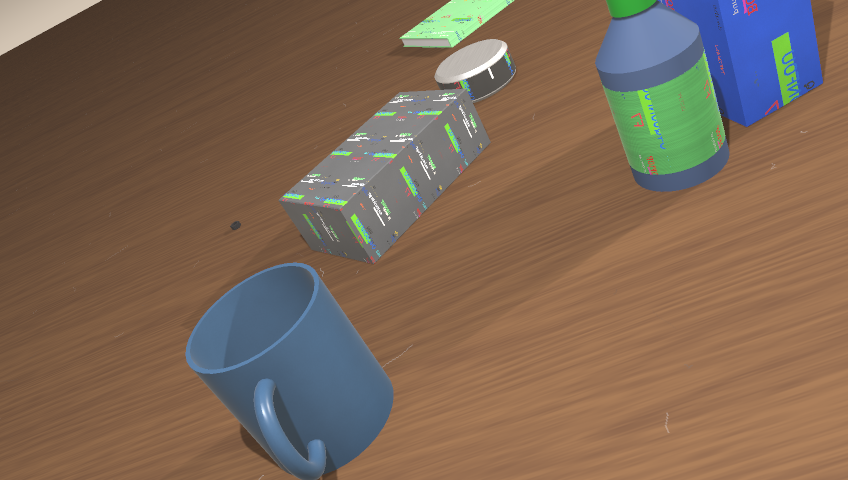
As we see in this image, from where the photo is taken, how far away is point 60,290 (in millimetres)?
854

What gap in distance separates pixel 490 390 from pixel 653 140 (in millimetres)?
198

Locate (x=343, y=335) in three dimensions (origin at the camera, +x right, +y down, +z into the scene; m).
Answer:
(-0.047, 0.056, 0.409)

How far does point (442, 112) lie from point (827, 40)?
12.14 inches

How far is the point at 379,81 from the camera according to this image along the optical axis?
3.085 feet

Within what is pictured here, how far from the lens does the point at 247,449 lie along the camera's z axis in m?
0.470

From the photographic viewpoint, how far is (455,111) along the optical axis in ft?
2.048

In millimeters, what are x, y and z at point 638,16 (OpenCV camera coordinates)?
(133, -138, 434)

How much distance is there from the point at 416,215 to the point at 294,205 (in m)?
0.105

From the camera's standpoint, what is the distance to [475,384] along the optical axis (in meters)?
0.424

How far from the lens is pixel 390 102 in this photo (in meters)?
0.685

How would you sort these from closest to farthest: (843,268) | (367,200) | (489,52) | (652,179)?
(843,268), (652,179), (367,200), (489,52)

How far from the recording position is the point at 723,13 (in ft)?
1.508

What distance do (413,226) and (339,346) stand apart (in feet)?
0.709

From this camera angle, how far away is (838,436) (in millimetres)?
304

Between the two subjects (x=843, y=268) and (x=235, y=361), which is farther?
(x=235, y=361)

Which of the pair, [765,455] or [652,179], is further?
[652,179]
